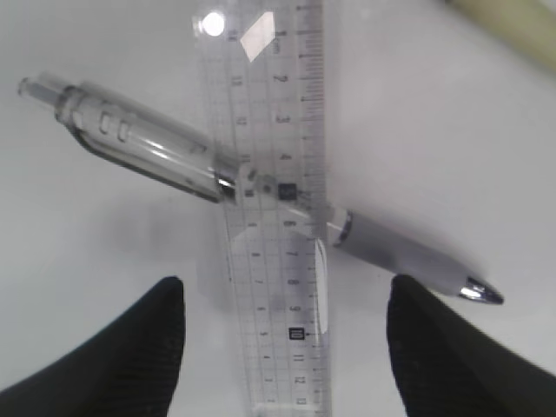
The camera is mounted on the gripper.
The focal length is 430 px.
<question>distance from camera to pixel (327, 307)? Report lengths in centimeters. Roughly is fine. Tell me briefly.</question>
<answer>13cm, roughly.</answer>
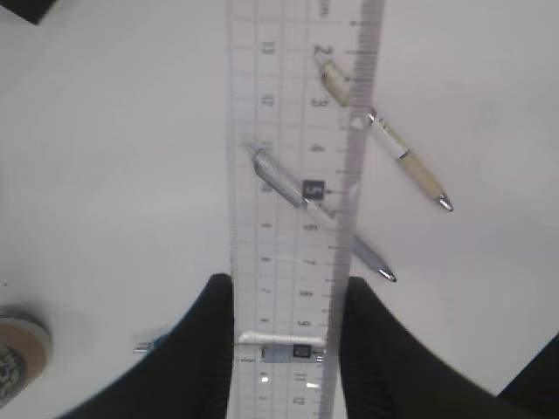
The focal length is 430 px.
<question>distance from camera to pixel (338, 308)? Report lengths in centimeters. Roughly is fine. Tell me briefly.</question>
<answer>10cm, roughly.</answer>
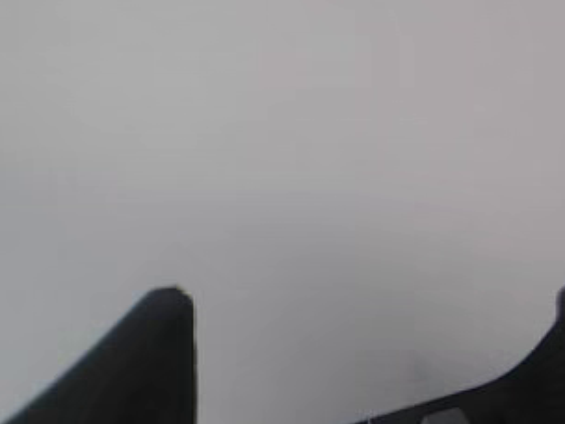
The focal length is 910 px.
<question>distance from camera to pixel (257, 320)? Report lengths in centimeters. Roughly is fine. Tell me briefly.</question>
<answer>36cm, roughly.</answer>
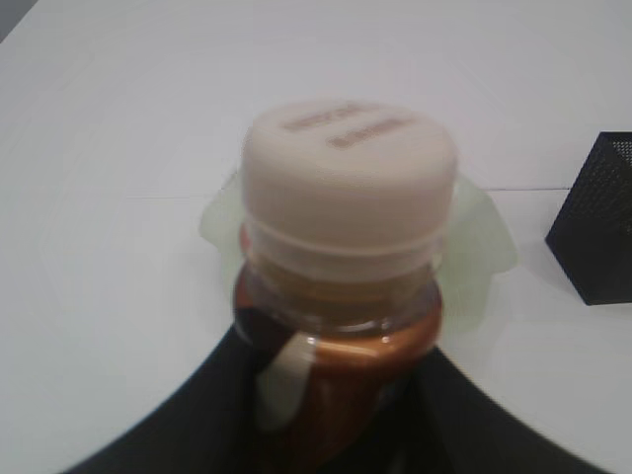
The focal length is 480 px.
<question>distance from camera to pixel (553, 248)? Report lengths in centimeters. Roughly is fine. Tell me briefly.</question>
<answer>40cm, roughly.</answer>
